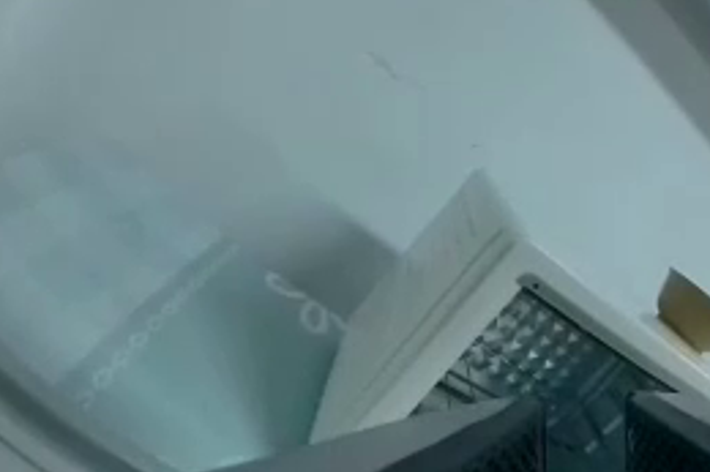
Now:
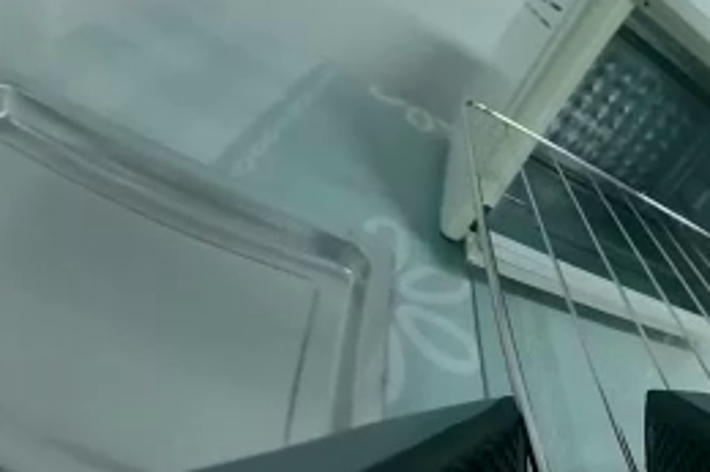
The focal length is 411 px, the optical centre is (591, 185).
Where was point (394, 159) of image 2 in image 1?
[273, 374]
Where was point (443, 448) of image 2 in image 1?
on the gripper
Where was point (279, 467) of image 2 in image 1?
on the gripper
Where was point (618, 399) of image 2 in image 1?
out of view
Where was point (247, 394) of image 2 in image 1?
out of view
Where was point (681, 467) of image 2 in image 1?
on the gripper
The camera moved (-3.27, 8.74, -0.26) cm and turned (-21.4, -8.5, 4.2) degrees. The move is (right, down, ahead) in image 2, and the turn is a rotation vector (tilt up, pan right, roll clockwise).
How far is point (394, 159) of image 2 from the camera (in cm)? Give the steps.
Same point in image 1: (273, 374)
Lens distortion: too large to triangulate
Depth ≈ 38.6 cm
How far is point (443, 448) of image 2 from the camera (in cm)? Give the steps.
Same point in image 1: it moves with the camera, so can't triangulate
Depth ≈ 6.8 cm
